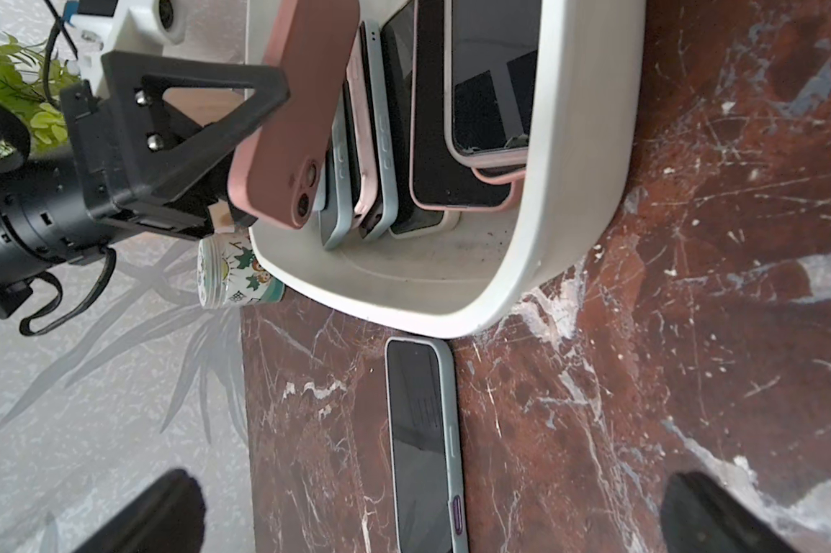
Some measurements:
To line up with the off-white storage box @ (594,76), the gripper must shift right.
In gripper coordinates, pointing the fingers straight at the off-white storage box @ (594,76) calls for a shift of 5.1cm right and 5.5cm up.
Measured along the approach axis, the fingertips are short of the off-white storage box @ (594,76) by 9.6cm.
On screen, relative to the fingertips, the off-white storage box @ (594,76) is higher.
